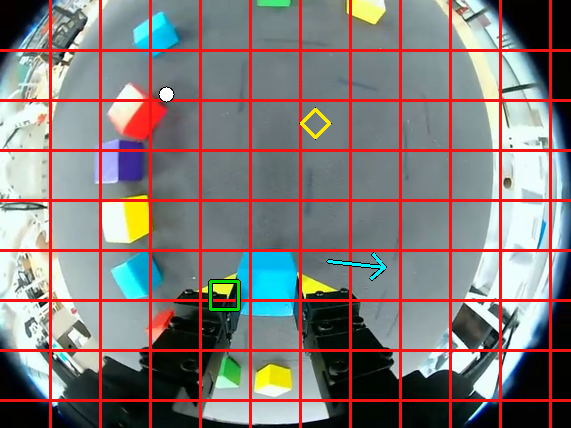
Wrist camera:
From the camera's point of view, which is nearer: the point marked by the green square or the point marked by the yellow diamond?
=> The point marked by the green square.
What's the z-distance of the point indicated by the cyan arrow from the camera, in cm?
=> 13.5 cm.
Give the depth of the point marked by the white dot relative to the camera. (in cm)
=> 11.3 cm.
